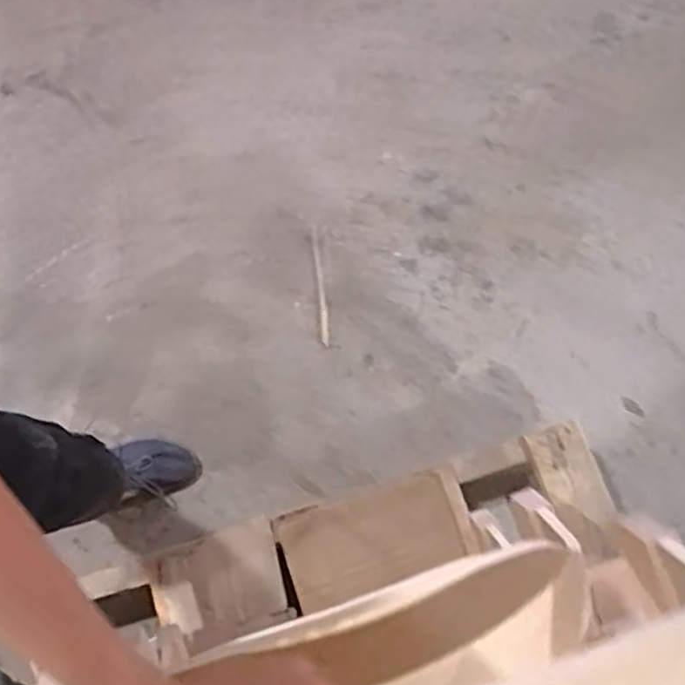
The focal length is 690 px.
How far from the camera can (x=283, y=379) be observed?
1365mm

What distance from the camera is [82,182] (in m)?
1.451

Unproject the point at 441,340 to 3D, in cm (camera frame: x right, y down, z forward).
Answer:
(19.5, -0.5, 139.7)

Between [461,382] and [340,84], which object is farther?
[340,84]

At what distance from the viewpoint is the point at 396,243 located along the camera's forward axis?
143.9 cm

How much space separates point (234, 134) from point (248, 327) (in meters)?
0.457

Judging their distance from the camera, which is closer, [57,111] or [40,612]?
[40,612]

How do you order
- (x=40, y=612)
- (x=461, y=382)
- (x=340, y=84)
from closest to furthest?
(x=40, y=612) < (x=461, y=382) < (x=340, y=84)

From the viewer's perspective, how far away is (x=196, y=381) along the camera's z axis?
1.343 metres

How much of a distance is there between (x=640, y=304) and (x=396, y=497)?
2.123ft

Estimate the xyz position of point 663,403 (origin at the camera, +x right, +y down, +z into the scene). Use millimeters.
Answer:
(617, 118, 1383)

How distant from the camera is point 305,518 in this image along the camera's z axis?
1.195 m

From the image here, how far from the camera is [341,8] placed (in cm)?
157.6

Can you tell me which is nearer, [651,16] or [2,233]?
[2,233]

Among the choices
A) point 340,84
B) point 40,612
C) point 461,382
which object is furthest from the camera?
point 340,84

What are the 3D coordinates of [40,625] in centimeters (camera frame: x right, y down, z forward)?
(-14.9, 13.9, 33.3)

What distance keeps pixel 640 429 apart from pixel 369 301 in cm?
58.1

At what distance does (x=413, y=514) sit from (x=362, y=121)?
33.25 inches

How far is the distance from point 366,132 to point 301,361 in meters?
0.537

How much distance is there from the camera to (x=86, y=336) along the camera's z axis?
54.34 inches

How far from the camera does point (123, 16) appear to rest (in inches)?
60.75

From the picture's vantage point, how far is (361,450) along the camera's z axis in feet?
4.324

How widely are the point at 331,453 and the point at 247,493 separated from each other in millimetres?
176
